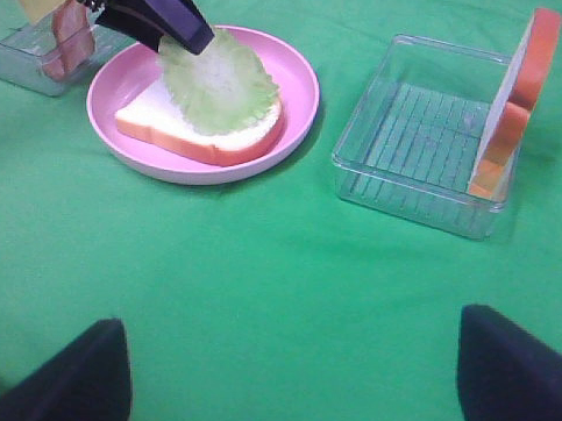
Q: How far does the camera sit from pixel x=532, y=316?
A: about 40.5 cm
Q: depth from camera for pixel x=55, y=129
A: about 53.0 cm
Q: From the camera, how far is pixel x=326, y=86?
A: about 57.2 cm
